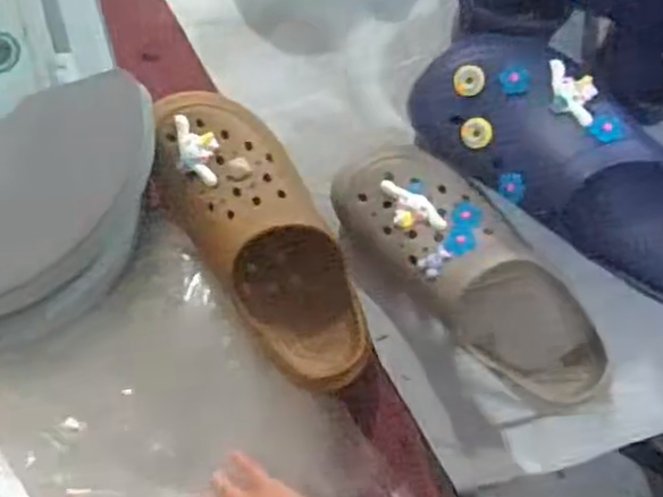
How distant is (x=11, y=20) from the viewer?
0.654 meters

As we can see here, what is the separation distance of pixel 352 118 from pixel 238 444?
1.020ft

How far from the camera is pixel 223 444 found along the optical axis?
0.639 metres

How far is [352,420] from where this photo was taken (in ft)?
2.132

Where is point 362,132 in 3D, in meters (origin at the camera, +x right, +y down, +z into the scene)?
(0.028, -0.105, 0.696)

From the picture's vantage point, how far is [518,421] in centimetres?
66.9

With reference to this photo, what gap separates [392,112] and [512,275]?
0.183m

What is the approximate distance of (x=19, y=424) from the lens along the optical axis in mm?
633

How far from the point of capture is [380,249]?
25.30 inches

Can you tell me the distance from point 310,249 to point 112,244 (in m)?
0.170

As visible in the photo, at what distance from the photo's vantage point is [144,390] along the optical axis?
64.7 centimetres

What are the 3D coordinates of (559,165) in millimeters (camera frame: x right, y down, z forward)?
(180, -65, 616)

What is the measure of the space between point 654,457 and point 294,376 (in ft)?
2.330

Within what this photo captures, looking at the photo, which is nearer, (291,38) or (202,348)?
(202,348)

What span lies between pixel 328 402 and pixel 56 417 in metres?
0.239

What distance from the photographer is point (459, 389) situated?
0.673 meters

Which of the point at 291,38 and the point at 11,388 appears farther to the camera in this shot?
the point at 291,38

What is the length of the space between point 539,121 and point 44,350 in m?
0.467

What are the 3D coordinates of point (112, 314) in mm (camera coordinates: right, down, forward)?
(-198, 60, 668)

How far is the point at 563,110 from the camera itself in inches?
24.18

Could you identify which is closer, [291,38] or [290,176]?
[290,176]
